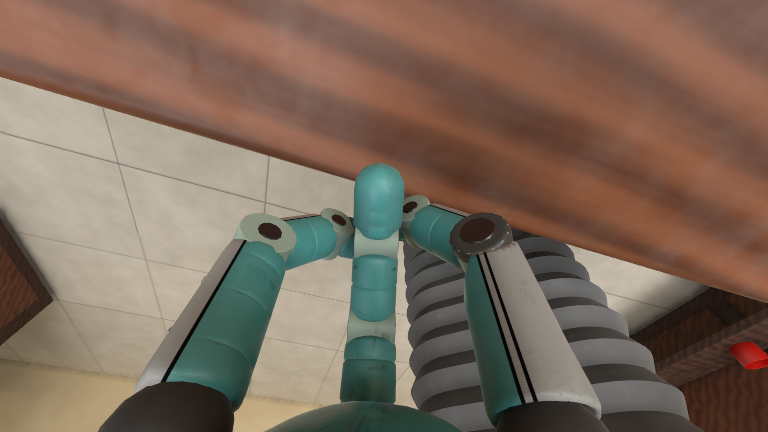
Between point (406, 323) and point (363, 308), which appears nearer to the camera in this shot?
point (363, 308)

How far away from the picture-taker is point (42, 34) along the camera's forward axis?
16.6cm

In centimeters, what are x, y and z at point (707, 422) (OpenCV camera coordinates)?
(168.8, 107.7, 141.3)

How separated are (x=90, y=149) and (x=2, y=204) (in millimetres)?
685

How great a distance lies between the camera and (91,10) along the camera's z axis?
0.519ft

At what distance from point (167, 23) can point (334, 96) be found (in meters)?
0.104

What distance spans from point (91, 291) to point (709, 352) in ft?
11.378

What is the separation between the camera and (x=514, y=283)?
64mm

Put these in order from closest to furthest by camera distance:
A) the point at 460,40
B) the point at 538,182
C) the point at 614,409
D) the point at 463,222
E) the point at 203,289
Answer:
the point at 203,289
the point at 463,222
the point at 460,40
the point at 538,182
the point at 614,409

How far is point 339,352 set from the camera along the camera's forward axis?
211.3 centimetres

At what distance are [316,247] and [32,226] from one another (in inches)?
86.98

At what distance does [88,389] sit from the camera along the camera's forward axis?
2300 mm

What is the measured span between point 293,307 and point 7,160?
146.4 cm

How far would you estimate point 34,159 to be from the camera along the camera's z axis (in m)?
1.168

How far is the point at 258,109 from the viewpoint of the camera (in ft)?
0.624

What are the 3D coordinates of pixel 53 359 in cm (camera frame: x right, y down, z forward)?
(-277.2, 120.3, 227.2)

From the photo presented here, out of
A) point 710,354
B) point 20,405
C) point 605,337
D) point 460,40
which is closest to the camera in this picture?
point 460,40

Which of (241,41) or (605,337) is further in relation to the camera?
(605,337)

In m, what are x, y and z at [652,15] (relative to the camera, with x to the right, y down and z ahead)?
(0.154, -0.115, 0.155)

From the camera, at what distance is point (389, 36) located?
0.163 meters

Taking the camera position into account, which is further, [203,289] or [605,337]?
[605,337]

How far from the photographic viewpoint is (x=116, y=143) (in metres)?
1.118

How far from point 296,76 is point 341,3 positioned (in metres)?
0.050
